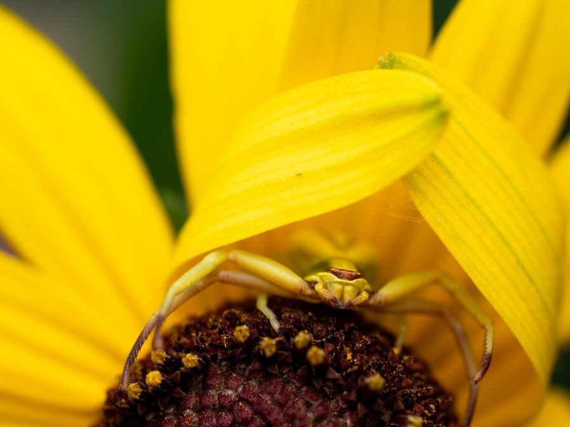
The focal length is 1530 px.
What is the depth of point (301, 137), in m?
0.060
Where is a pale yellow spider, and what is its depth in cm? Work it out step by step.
Pixel: (328, 289)
Endpoints: (183, 275), (489, 319)
Size in the image = sqrt((489 - 183)^2 + (319 - 275)^2) = 309 px
Physical size: about 1.3 cm
Distance = focal length * physical size / size in the image = 1530 * 1.3 / 309 = 6.4 cm
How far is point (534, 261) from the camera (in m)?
0.061
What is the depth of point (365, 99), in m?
0.058
